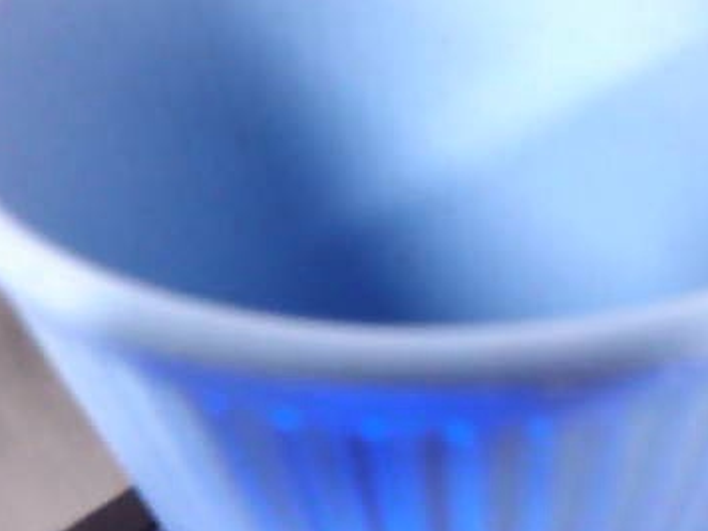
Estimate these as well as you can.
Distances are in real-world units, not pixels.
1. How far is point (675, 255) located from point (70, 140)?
7.1 cm.
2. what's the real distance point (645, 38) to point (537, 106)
1.7 cm.
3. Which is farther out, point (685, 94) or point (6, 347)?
Point (6, 347).
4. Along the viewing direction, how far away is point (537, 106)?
11.5 cm.
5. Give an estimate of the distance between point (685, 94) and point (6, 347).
32.3 cm.
